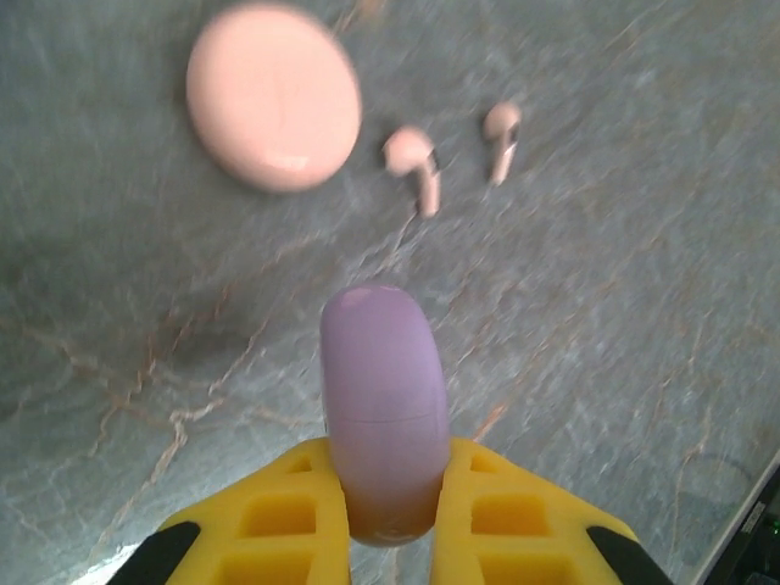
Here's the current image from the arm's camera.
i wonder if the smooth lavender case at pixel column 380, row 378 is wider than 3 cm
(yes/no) no
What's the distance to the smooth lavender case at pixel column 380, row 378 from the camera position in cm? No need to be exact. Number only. 7
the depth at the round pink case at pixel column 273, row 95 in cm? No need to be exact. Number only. 12
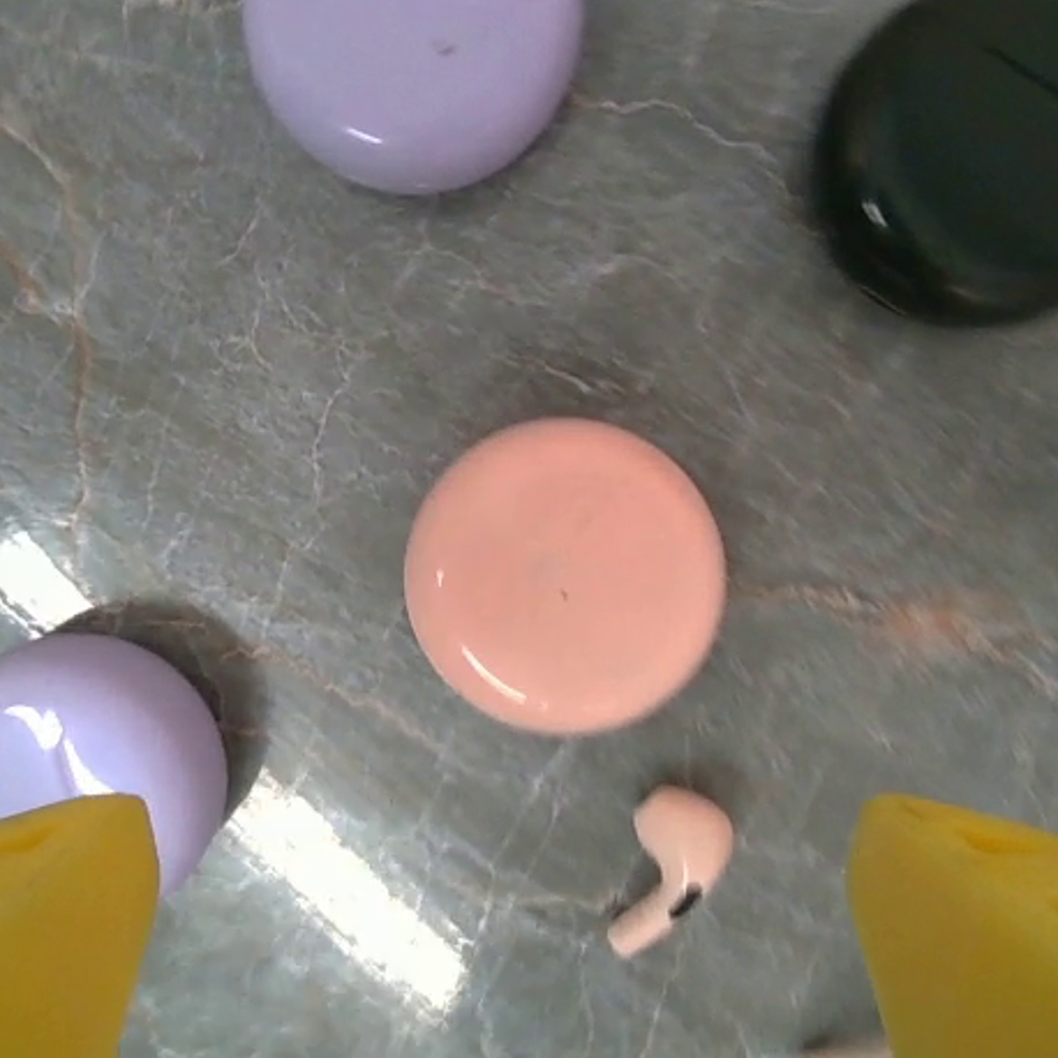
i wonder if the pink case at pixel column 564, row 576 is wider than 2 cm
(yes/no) yes
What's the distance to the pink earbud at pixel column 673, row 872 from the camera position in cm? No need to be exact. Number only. 15
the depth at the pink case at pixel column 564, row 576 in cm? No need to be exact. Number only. 13
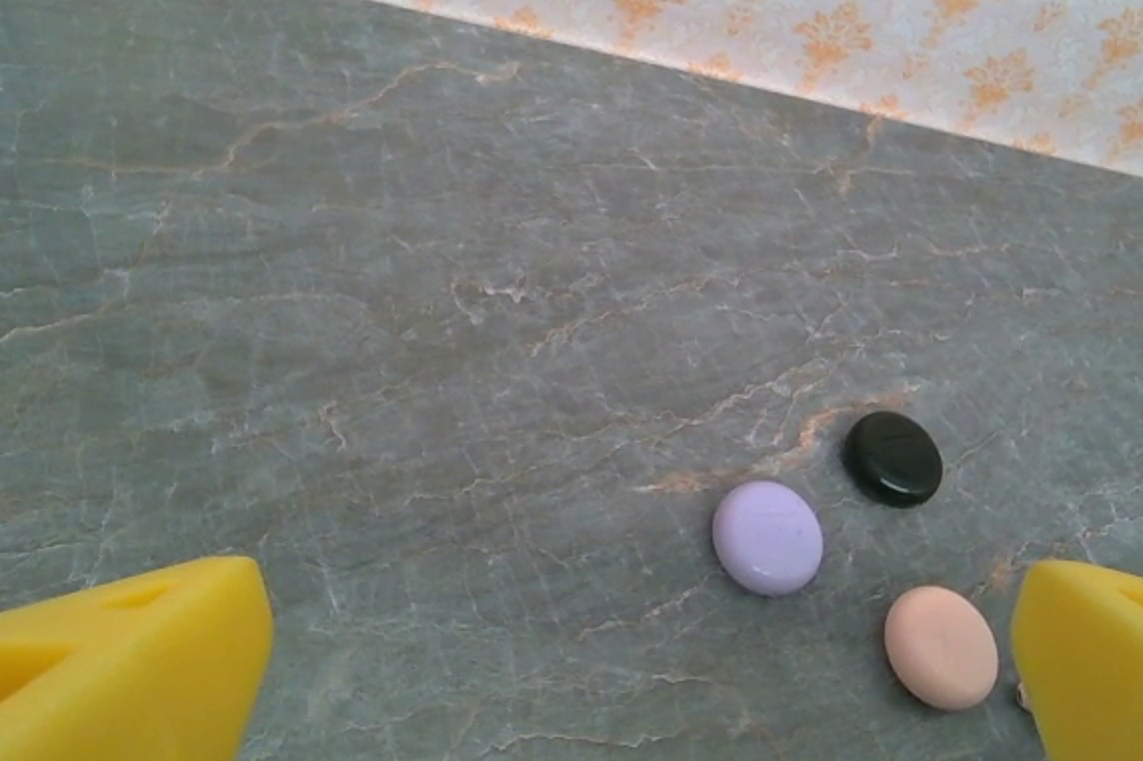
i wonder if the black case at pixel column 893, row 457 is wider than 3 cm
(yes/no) yes
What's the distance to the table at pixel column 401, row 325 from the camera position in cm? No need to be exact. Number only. 37
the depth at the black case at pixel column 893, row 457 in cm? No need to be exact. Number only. 38
